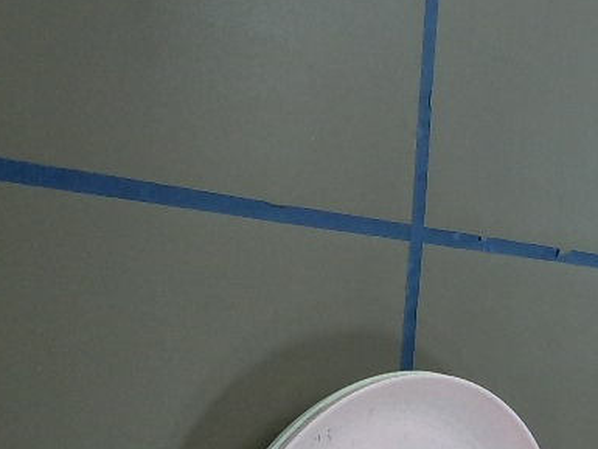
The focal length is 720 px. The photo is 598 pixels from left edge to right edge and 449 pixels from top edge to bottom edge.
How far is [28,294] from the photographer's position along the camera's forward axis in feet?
1.08

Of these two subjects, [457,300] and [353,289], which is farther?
[457,300]

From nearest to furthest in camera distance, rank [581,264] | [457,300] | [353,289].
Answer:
[353,289]
[457,300]
[581,264]

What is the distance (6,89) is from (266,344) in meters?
0.17

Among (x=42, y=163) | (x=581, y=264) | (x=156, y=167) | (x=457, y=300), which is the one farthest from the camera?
(x=581, y=264)

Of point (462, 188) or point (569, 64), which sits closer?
point (462, 188)

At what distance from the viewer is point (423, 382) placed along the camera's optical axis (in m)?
0.39

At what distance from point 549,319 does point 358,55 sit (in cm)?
22.7

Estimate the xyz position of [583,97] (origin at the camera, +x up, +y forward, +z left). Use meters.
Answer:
(0.094, 0.518, -0.209)

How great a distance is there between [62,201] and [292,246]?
12.0 centimetres

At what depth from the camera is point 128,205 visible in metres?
0.35

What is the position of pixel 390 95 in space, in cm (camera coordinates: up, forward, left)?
(7.7, 43.1, -5.5)

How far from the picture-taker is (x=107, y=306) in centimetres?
34.5

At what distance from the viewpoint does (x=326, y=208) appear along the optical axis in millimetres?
406

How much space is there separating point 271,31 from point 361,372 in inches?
7.72

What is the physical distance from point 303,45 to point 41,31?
0.447ft

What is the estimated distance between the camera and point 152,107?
359 millimetres

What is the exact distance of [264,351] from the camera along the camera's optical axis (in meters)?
0.38

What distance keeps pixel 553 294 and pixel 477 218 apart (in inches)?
3.48

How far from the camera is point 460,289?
452 mm

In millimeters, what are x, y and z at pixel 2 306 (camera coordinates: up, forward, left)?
(-36, 323, 128)

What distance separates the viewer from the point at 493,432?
1.377ft

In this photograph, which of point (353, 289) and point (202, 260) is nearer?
point (202, 260)
